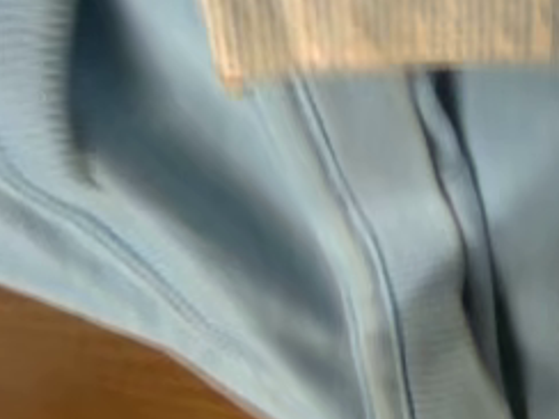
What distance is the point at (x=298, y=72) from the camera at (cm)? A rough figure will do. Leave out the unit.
11
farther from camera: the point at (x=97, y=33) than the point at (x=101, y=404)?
Nope
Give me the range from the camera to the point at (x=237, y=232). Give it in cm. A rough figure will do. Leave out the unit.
13
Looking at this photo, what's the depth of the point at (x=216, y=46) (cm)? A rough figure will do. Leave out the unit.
11
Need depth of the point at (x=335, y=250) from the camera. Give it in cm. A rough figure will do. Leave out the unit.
12
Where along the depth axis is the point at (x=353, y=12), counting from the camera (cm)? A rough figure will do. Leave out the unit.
10
